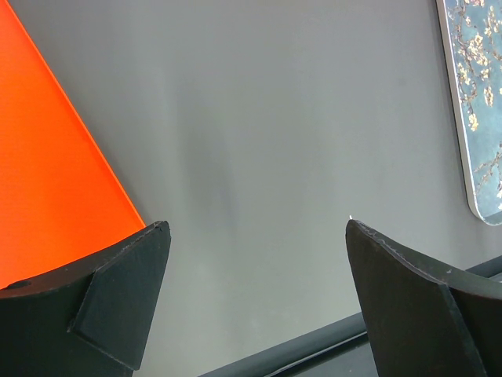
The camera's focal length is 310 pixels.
the orange lid approach depth from fingertips (metres) ... 0.07
the orange lid L-R distance from jaws (metres; positive means left) ... 0.16
